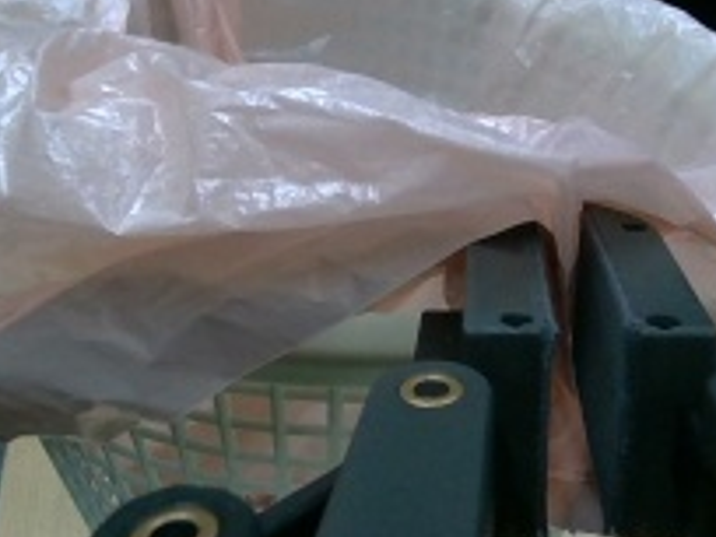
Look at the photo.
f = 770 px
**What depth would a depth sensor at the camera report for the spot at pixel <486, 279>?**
~8.8 cm

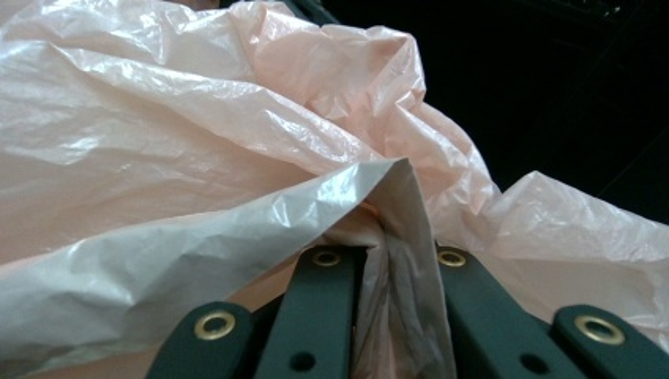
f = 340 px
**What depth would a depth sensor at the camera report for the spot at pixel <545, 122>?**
~128.3 cm

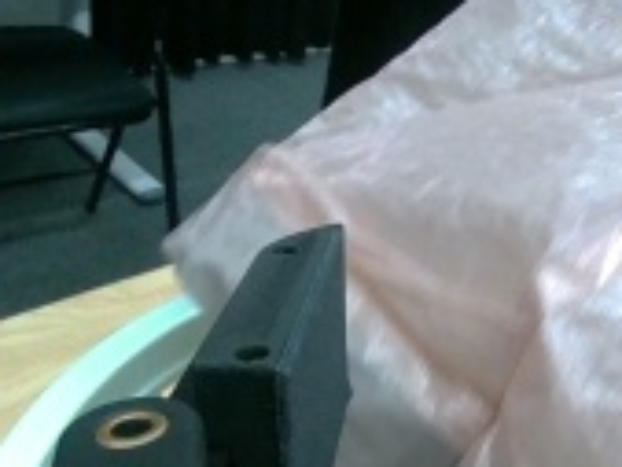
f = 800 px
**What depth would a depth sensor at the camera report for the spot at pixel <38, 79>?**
~146.7 cm

